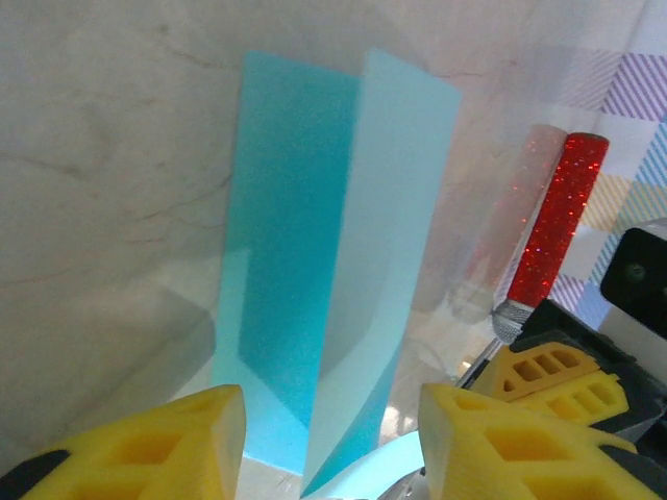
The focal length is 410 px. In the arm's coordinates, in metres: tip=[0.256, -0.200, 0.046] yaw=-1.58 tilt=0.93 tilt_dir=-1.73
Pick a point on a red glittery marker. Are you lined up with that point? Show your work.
Red glittery marker: at (551, 224)
Going straight down, the gripper lands at: (259, 361)
Error right in the picture ≈ 0.389 m
Error up in the picture ≈ -0.126 m, after correcting for the viewing angle (in raw pixels, the point is above the landing spot)
Picture right, in the arm's axes = (cos(yaw), sin(yaw)) = (cos(-1.58), sin(-1.58)) = (-0.009, -1.000)
Picture up, in the arm's axes = (-sin(yaw), cos(yaw)) = (1.000, -0.009)
Move = error right × picture right + error up × picture up = 0.389 × (-0.009, -1.000) + (-0.126) × (1.000, -0.009) = (-0.130, -0.388) m
Target = tip + move = (0.256, -0.200) + (-0.130, -0.388) = (0.126, -0.588) m
Length of the move = √((-0.130)² + (-0.388)²) = 0.409 m
Lined up (within 0.02 m)? 0.409 ≥ 0.02, so no
